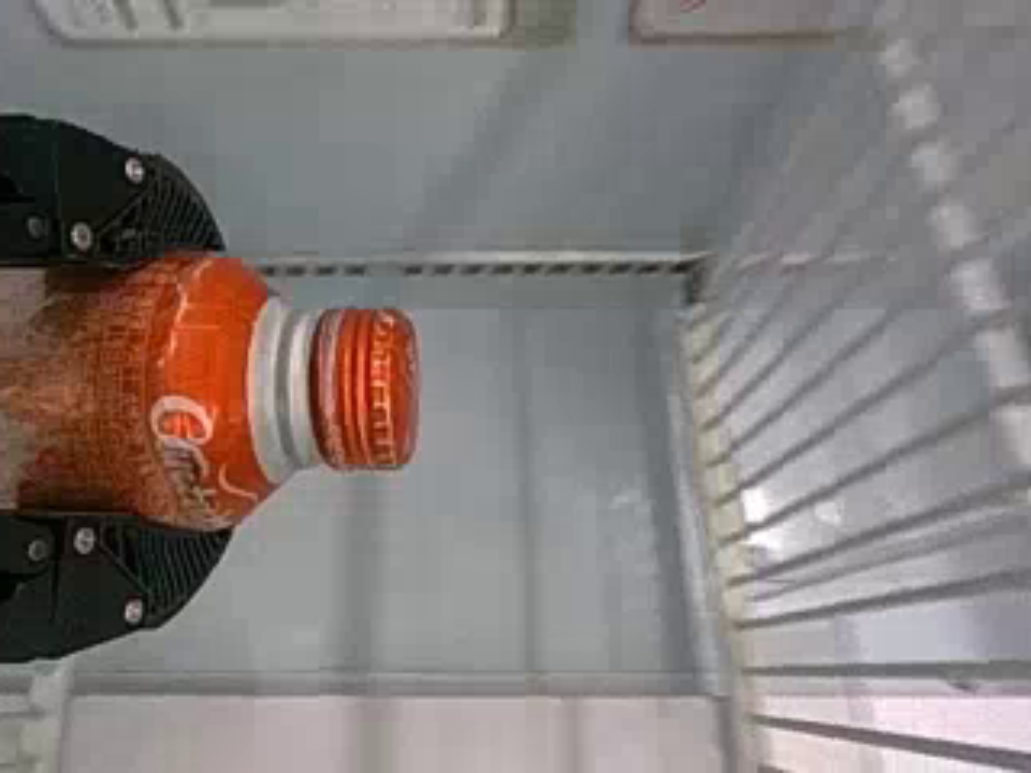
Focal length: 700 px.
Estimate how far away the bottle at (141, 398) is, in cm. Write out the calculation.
Actual size ≈ 5.3 cm
Edge pixels: (141, 265), (141, 516)
Size in the image = 516 − 265 = 251 px
Depth = focal length × actual size ÷ size in the image = 700 × 5.3 ÷ 251 = 14.8 cm
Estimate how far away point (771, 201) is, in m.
0.253
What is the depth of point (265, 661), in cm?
30.9
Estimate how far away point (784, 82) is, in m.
0.232
